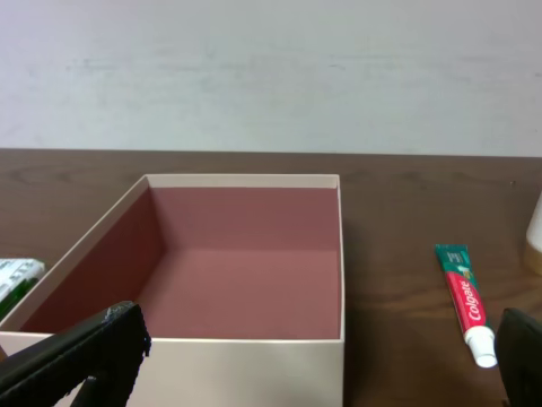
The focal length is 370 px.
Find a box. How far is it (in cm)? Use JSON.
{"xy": [211, 247], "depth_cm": 39.6}
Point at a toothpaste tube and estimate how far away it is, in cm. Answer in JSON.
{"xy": [452, 253], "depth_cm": 37.1}
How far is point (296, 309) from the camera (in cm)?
32.4
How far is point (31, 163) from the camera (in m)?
0.598
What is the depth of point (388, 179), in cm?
53.9
